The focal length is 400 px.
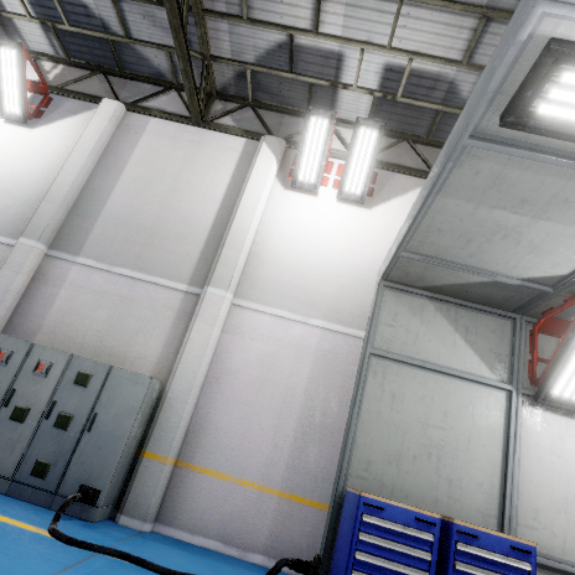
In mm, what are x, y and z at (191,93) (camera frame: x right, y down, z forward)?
(-2036, -4077, 8625)

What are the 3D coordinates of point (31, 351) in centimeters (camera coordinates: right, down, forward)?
(-423, 107, 645)

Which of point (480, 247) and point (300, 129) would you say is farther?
point (300, 129)

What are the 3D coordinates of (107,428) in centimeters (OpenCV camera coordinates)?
(-279, 218, 598)

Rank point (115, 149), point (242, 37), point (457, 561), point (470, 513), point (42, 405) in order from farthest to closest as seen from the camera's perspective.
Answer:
point (115, 149) > point (242, 37) > point (42, 405) > point (470, 513) > point (457, 561)

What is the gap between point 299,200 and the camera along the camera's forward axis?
28.4 feet

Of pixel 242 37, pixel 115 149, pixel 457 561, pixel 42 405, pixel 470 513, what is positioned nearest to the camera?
pixel 457 561

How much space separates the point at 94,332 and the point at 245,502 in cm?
407

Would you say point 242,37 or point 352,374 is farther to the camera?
point 242,37

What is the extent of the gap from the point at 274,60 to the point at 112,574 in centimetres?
930

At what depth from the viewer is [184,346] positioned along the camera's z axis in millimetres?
7022

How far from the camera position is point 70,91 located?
976 cm

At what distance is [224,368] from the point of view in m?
7.08

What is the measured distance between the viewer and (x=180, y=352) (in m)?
7.01

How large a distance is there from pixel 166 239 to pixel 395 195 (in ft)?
16.3

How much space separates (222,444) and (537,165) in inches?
228

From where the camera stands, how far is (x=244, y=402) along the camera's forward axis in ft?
22.5

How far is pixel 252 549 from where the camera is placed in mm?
5911

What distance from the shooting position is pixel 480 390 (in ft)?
16.8

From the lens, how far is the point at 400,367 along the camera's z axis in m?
5.21

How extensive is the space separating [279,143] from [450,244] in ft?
18.1

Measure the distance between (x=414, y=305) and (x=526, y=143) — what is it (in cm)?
274

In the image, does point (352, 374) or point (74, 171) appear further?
point (74, 171)
